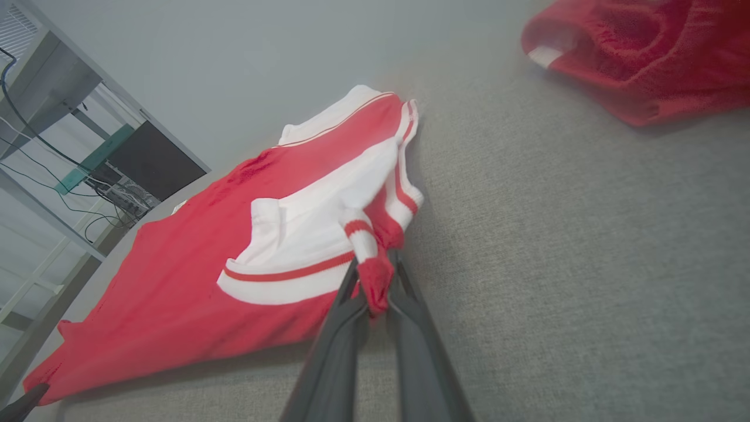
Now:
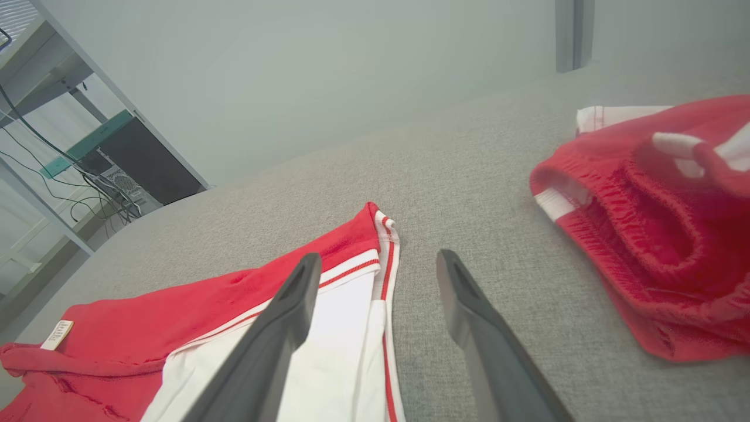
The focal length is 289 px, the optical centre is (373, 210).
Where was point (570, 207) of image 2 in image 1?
[559, 53]
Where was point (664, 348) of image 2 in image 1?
[652, 116]
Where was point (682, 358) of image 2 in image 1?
[668, 114]
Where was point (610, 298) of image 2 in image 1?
[603, 106]
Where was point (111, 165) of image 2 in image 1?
[121, 176]
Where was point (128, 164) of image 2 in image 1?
[137, 173]
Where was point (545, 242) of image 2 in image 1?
[542, 90]
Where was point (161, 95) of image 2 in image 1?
[164, 89]
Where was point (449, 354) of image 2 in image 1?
[471, 182]
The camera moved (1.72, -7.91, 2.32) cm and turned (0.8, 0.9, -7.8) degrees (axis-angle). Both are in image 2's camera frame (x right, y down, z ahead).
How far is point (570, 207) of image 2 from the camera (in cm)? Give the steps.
Same point in image 1: (559, 53)
Lens distortion: small
Corrected for the turn = (559, 53) rotated by (-0.8, -0.9, 7.8) degrees = (570, 86)
Shift in y = 86 - 207 = -121 px
Pixels from centre = 86 - 210 = -124 px
Depth = (focal length × move down - pixels from centre × move ahead) / shift = (289 × (-7.91) - (-124) × 2.32) / (-121) = (-2285.99 - (-287.68)) / (-121) = -1998.31 / (-121) = 16.5 cm
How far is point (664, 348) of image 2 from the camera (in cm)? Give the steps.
Same point in image 1: (652, 116)
Lens distortion: too large to triangulate
Estimated depth ≈ 10.9 cm
